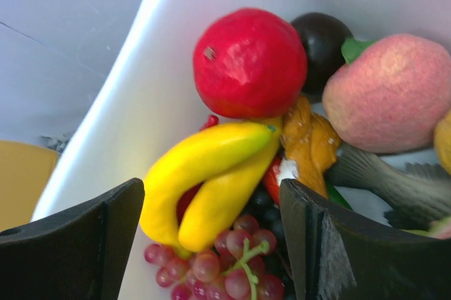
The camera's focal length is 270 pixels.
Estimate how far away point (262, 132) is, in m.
0.171
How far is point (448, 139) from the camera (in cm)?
13.1
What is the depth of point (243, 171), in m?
0.199
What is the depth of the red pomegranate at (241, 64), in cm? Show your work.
Actual span ≈ 6.9 cm
Edge pixels: (192, 68), (306, 59)
Span in the image = √((306 - 192)² + (68 - 59)²) = 114 px
Distance from the camera = focal length × actual span / span in the image = 270 × 6.9 / 114 = 16.3 cm
